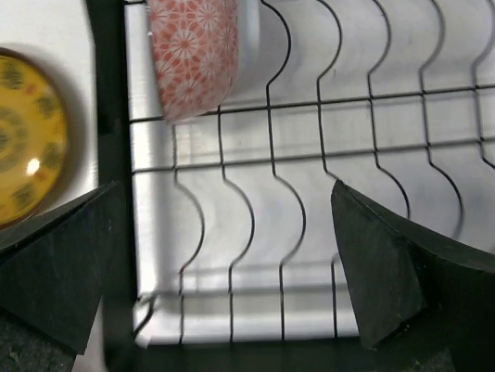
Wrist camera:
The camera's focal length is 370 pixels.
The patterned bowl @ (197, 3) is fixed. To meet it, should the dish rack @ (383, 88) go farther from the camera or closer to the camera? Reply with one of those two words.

Closer

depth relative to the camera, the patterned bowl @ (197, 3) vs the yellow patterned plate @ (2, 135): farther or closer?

Closer

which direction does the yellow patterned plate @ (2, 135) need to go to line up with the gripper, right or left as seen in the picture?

Right

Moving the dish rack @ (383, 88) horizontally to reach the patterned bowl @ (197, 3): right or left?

Left

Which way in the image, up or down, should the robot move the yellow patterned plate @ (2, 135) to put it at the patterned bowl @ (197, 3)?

Up

